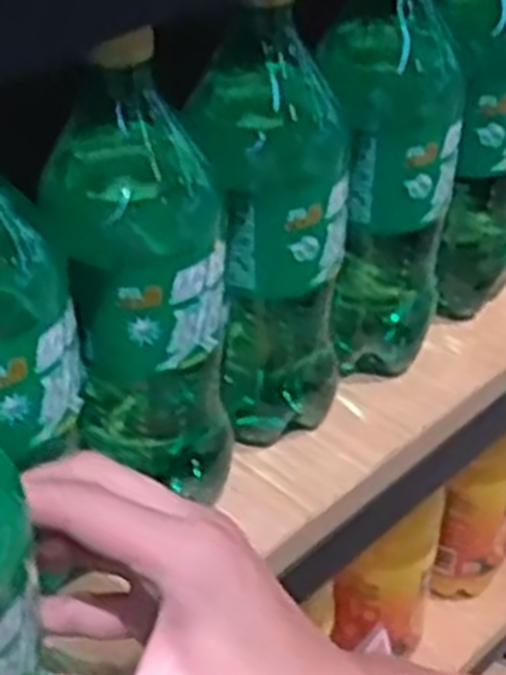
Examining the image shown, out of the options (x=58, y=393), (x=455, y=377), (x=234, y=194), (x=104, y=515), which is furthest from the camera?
(x=455, y=377)

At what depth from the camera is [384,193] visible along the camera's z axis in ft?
1.772

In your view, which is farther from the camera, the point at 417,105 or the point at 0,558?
the point at 417,105

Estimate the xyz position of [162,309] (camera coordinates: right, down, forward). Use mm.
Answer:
(-38, -11, 445)

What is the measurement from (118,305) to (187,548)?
12.7 cm

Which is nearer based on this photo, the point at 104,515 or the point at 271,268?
the point at 104,515

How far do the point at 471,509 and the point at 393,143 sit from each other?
1.342ft

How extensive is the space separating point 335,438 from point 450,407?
0.076m

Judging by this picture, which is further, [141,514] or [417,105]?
[417,105]

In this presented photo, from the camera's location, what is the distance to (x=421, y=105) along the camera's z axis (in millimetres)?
537

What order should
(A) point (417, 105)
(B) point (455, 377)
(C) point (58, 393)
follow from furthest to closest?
(B) point (455, 377) → (A) point (417, 105) → (C) point (58, 393)

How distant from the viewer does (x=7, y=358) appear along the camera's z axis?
1.319 ft

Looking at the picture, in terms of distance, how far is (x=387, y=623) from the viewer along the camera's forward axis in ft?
2.556

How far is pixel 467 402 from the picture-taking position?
0.617 m

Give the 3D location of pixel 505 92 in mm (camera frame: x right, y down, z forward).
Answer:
(136, -130, 577)

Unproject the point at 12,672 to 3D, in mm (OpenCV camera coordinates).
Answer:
(-78, 108, 329)

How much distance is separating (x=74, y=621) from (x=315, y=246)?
0.683 ft

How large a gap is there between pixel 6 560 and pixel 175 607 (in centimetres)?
6.3

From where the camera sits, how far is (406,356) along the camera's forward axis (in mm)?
626

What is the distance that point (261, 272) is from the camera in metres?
0.505

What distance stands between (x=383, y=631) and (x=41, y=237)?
478mm

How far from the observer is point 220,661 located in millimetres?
346

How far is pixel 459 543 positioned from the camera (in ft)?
2.840
